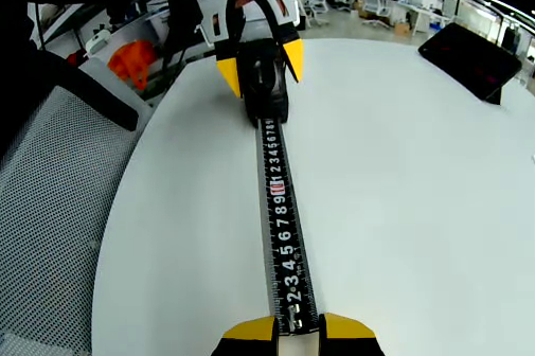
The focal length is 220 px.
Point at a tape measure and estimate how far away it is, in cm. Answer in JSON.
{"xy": [295, 310], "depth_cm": 11.4}
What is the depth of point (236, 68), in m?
0.196
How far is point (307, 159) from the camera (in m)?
0.195
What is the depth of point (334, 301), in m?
0.130
